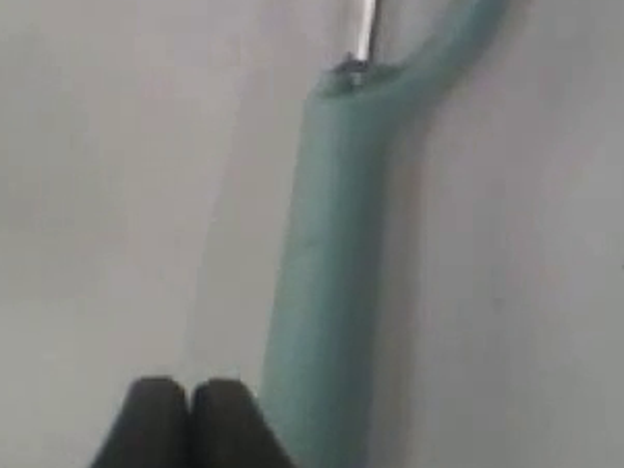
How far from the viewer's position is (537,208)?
8.18 inches

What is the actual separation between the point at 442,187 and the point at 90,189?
70 mm

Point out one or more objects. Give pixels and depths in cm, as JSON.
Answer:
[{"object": "peeler", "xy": [328, 293], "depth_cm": 19.3}]

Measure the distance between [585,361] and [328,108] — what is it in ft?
0.25

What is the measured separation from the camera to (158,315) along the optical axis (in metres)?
0.21

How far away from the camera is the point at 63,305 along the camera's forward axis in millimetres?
209

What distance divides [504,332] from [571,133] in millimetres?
42

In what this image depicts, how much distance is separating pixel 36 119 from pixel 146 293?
0.138 feet

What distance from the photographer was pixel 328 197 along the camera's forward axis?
7.54 inches

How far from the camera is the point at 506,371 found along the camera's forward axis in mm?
216

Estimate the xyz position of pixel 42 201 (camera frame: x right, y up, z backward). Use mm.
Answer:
(-55, 6, -203)

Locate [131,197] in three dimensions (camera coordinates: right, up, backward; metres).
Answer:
(-0.036, 0.007, -0.204)

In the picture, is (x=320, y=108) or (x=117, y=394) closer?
(x=320, y=108)

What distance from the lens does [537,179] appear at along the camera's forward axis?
0.21 m

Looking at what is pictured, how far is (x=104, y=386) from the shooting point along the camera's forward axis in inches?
8.41

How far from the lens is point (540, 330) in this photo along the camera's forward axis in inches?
8.43
